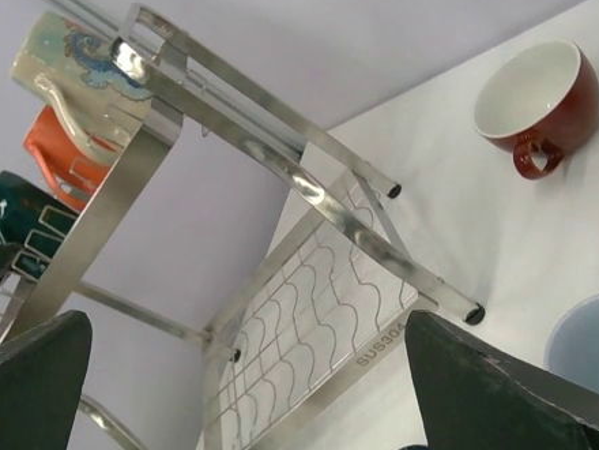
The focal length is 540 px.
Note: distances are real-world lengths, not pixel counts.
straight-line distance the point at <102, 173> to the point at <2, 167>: 14.5 inches
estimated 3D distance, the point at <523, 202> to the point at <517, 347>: 6.3 inches
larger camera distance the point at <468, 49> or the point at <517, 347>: the point at <468, 49>
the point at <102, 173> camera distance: 21.2 inches
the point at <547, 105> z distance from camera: 22.5 inches
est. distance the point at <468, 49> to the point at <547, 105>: 9.3 inches
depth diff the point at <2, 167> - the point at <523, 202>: 8.9 inches
